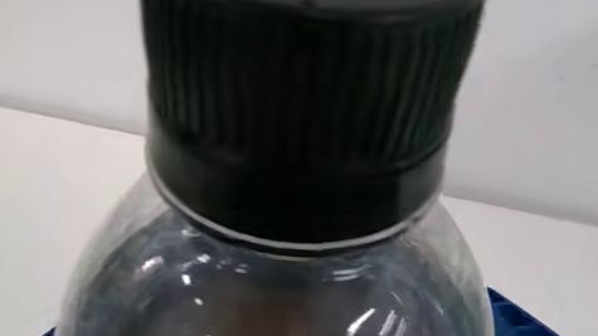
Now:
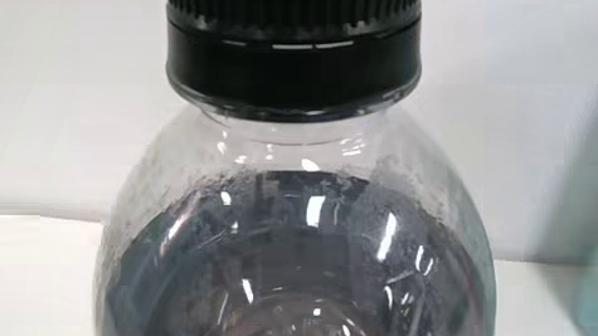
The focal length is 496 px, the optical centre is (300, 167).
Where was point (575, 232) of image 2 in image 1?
out of view
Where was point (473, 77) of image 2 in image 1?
out of view
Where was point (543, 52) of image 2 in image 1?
out of view
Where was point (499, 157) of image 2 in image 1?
out of view
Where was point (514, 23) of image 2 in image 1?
out of view
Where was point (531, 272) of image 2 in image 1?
out of view
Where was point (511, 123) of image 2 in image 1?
out of view
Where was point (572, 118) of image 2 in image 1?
out of view
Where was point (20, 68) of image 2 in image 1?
out of view
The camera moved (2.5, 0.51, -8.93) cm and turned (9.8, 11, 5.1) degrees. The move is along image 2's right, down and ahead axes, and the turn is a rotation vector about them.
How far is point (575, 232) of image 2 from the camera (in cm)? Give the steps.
In image 1: out of view, so can't triangulate
Estimated depth ≈ 38.4 cm
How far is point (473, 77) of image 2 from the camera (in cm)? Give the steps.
In image 1: out of view, so can't triangulate
Estimated depth ≈ 31.6 cm
